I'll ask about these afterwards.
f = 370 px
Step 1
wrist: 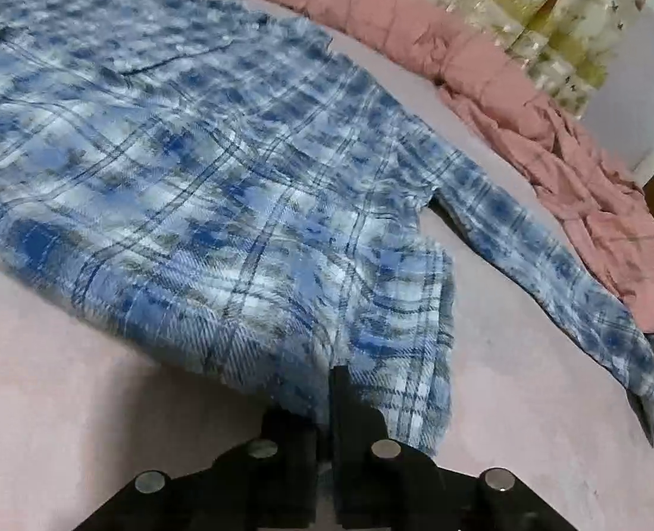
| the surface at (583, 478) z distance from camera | 0.176 m |
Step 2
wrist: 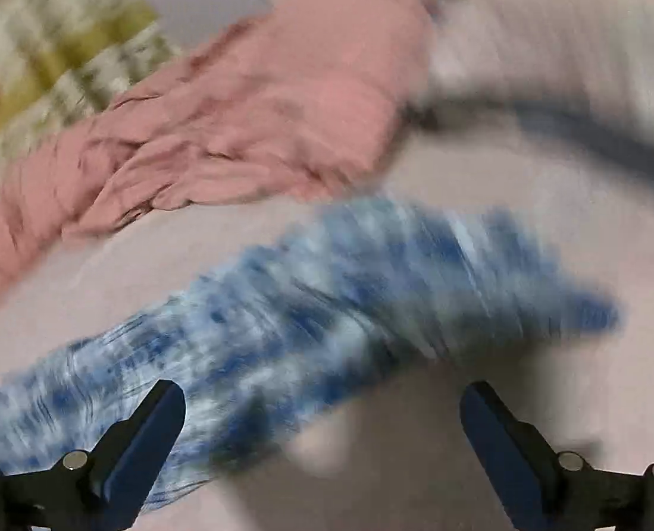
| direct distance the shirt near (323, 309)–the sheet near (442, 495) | 0.110 m |
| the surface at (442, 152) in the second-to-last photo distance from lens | 0.401 m |
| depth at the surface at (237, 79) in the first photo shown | 0.320 m |
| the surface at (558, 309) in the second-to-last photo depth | 0.316 m |
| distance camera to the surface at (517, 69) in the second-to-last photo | 0.720 m |
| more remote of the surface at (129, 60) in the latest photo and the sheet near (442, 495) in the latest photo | the surface at (129, 60) in the latest photo |
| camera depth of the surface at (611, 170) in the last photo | 0.186 m |
